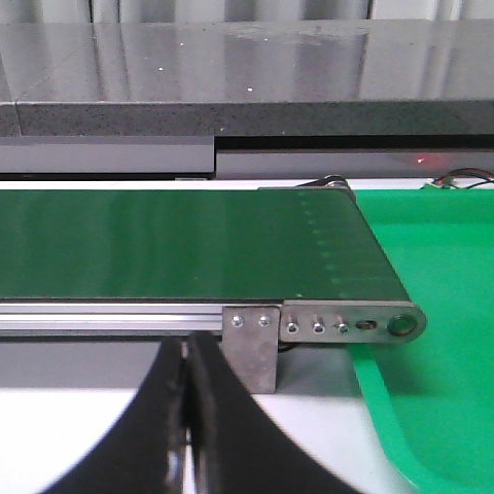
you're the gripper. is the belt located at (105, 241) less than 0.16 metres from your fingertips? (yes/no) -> No
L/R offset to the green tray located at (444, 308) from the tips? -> 0.193 metres to the right
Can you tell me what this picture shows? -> A dark green flat surface with a metal edge sits beside a bright green area, with a grey speckled slab behind it and a blurry dark pointed shape in the foreground.
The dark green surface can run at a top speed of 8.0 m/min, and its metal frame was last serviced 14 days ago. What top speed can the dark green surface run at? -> Its top speed is 8.0 m/min.
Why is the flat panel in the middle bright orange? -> It's dark green, not orange.
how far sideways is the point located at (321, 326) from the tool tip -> 0.075 metres to the right
